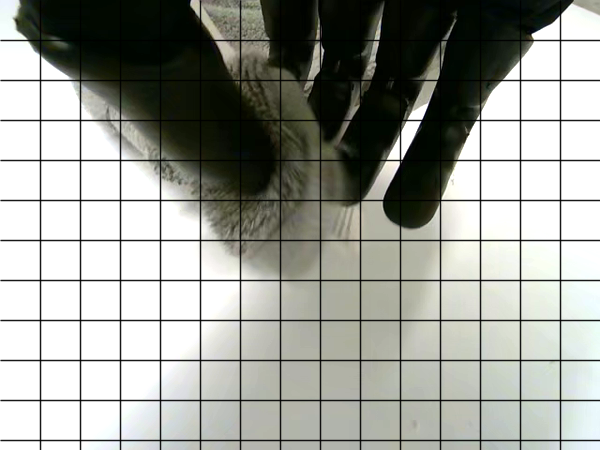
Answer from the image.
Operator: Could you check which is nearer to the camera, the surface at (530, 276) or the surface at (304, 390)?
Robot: The surface at (304, 390)
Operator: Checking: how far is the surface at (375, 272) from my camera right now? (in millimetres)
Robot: ~147 mm
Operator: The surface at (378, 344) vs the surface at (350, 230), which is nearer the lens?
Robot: The surface at (378, 344)
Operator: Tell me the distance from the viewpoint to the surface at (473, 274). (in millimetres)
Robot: ~157 mm
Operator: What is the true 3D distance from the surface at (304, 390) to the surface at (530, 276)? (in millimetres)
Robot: ~116 mm
